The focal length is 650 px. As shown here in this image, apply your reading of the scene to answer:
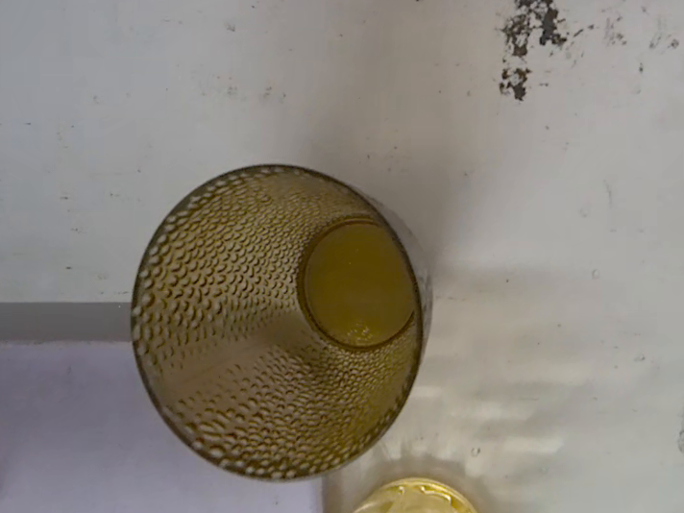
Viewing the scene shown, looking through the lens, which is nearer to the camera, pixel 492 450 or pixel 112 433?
pixel 492 450

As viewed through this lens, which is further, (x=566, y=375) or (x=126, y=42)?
(x=126, y=42)

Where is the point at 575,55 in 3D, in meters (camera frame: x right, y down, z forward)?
(0.091, -0.073, 0.237)

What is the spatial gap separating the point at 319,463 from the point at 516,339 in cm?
10.7

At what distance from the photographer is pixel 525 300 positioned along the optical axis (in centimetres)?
24.7

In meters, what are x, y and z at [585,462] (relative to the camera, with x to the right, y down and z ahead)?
(0.098, 0.077, 0.244)

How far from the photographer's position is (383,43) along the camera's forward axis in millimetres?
257

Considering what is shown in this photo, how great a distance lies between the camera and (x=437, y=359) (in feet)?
0.847

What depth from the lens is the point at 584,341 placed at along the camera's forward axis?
0.242 metres

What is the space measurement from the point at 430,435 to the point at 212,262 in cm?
11.5

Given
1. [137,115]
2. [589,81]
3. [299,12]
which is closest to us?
[589,81]

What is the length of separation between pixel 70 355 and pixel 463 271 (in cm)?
16.6

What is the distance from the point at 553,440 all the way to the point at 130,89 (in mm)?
217

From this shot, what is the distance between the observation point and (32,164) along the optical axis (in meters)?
0.299

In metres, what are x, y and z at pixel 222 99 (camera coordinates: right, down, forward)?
(-0.045, -0.059, 0.276)

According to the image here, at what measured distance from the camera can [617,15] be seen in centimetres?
23.2

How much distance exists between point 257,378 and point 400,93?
115 mm

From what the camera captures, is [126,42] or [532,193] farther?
[126,42]

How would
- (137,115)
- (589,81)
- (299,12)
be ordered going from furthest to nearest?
(137,115), (299,12), (589,81)

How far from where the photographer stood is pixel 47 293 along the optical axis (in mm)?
300

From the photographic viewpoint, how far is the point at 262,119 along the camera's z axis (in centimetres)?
27.2

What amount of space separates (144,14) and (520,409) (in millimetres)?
212

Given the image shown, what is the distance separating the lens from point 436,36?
0.251 m
